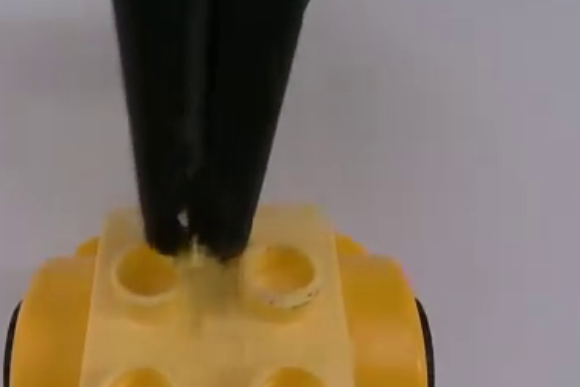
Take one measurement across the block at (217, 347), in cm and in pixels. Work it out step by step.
Real size ≈ 2.8 cm
Opposite edges: (86, 347), (350, 347)
Apparent size = 350 - 86 = 264 px
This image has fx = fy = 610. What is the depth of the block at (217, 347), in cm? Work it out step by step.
Depth = focal length × real size / apparent size = 610 × 2.8 / 264 = 6.5 cm
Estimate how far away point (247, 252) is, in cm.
7.1
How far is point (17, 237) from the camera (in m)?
0.128
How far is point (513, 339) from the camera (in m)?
0.113
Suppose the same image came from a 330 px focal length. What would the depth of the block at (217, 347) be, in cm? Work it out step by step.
Depth = focal length × real size / apparent size = 330 × 2.8 / 264 = 3.5 cm
